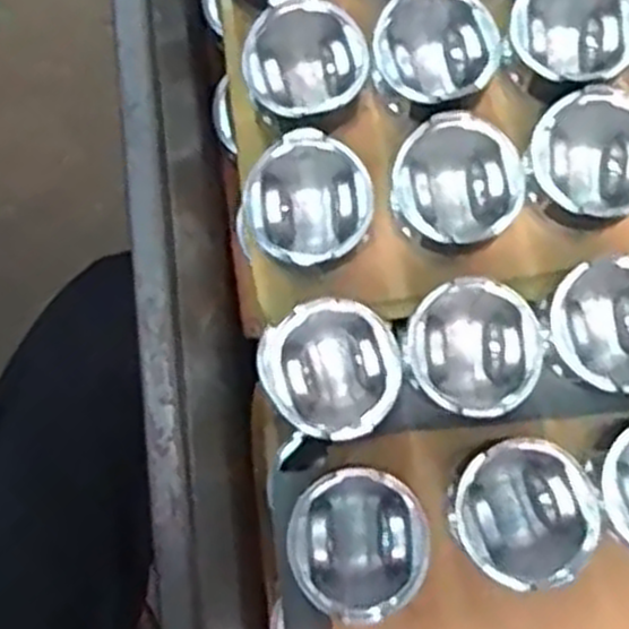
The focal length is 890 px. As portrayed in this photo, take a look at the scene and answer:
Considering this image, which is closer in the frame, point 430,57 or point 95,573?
point 95,573

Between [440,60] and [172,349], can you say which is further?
[440,60]

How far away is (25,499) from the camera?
573 mm

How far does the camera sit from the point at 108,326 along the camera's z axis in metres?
0.61

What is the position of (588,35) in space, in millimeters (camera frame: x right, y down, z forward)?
(192, -194, 602)

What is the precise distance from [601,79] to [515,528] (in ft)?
0.96

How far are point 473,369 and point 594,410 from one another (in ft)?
0.27

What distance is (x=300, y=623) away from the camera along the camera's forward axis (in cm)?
62.2

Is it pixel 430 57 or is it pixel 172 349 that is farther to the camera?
pixel 430 57

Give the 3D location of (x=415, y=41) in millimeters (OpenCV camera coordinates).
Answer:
(73, -197, 622)

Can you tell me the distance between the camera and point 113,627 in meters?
0.57

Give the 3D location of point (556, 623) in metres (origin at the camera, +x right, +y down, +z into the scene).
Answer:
(0.155, 0.195, 0.601)

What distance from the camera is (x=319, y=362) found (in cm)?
61.5

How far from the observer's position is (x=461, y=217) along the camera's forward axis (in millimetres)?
613

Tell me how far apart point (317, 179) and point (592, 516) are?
27.4cm

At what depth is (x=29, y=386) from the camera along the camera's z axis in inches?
24.37

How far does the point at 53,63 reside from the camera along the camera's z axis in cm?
115.3

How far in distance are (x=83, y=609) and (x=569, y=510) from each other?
298 mm

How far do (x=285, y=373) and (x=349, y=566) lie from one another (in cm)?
13.0

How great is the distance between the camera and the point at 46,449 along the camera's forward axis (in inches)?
23.06

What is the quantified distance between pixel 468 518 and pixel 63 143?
0.79 m

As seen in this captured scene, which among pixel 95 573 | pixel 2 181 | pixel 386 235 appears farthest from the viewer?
pixel 2 181

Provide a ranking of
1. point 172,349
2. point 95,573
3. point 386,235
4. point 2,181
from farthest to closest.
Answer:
point 2,181, point 386,235, point 95,573, point 172,349
